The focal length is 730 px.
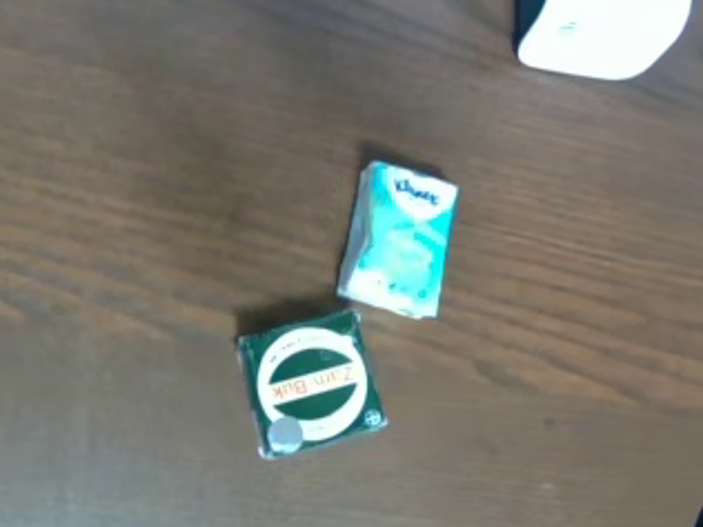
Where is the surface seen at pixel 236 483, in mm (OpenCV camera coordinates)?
(-59, 113, 364)

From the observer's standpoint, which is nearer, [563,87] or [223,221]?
[223,221]

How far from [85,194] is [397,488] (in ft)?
0.74

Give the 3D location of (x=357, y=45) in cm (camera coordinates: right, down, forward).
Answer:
(0.3, -13.0, 43.8)

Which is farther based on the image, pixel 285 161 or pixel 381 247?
pixel 285 161

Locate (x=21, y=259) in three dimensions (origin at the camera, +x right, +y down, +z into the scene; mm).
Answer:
(-168, -2, 363)

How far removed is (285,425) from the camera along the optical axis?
1.155ft

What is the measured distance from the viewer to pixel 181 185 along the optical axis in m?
0.39

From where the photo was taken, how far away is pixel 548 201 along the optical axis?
44.7 centimetres

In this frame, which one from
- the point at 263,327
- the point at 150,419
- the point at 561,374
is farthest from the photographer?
the point at 561,374

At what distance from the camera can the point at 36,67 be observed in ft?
1.27

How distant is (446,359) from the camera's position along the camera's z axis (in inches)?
16.03

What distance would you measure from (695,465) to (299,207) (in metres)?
0.28

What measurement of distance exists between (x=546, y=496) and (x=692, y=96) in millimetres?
285

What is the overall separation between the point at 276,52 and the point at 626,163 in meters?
0.23

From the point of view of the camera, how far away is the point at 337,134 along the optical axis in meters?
0.42

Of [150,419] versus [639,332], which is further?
[639,332]

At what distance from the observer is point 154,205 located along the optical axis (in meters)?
0.39

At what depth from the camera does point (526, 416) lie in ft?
1.35

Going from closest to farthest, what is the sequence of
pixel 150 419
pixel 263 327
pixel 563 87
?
1. pixel 150 419
2. pixel 263 327
3. pixel 563 87

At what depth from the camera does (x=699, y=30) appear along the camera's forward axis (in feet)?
1.67

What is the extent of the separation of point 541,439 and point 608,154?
18.6 cm

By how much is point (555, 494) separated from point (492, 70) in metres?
0.26
